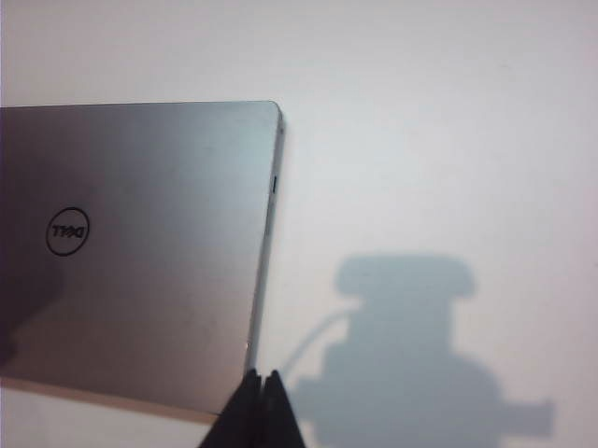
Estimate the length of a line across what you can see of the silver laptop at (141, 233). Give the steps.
Actual span ≈ 22.9 cm
Edge pixels: (141, 104), (141, 399)
Apparent span = 399 - 104 = 295 px
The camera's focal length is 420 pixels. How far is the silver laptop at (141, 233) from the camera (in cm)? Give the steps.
Depth = focal length × actual span / apparent span = 420 × 22.9 / 295 = 32.6 cm
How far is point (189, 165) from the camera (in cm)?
32.8
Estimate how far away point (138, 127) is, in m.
0.35
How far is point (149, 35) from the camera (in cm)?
40.1
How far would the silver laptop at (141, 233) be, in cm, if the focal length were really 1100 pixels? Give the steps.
Depth = focal length × actual span / apparent span = 1100 × 22.9 / 295 = 85.4 cm
